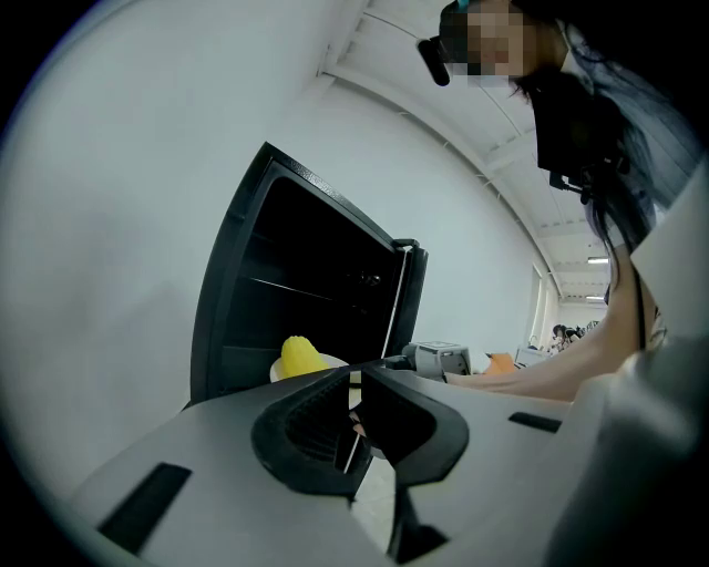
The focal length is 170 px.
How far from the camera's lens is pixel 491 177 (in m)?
1.687

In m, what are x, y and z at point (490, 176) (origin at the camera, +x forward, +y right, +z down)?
(1.677, 1.814, -1.446)

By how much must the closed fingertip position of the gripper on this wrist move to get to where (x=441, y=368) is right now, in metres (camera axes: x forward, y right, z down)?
(0.053, 0.087, 0.042)

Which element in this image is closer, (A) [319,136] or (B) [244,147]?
(B) [244,147]

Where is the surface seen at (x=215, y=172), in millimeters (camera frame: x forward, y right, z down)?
(510, -598, -474)

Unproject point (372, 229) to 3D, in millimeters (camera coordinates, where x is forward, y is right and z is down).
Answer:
(338, 35, -111)

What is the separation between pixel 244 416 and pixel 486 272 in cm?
228.6

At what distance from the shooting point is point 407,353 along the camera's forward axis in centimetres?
22.1

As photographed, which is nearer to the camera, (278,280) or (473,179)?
(278,280)

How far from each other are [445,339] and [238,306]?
62.31 inches

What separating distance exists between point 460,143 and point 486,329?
2.223 metres

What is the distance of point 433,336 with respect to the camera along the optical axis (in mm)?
1334

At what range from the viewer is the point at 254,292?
1.490 ft

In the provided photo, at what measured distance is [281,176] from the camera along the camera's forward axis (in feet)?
0.632

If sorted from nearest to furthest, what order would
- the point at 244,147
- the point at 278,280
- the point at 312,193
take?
1. the point at 312,193
2. the point at 278,280
3. the point at 244,147

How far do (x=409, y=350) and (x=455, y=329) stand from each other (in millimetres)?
1551

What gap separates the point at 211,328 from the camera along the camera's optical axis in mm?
149

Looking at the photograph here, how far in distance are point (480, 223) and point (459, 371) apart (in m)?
2.161

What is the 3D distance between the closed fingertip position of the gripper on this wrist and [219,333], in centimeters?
17.1

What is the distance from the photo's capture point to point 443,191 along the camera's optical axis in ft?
4.705

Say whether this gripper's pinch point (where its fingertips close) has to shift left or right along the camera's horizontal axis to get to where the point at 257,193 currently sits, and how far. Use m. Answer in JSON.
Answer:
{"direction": "left", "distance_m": 0.127}

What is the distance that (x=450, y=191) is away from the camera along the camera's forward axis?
1.478 meters

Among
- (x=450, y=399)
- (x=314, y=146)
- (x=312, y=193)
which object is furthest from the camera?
(x=314, y=146)

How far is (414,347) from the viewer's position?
0.222m

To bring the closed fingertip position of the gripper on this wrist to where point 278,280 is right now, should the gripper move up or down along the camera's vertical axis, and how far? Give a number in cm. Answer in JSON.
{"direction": "up", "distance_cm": 6.1}

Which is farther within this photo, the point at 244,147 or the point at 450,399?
the point at 244,147

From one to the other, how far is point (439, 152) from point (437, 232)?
102.2 cm
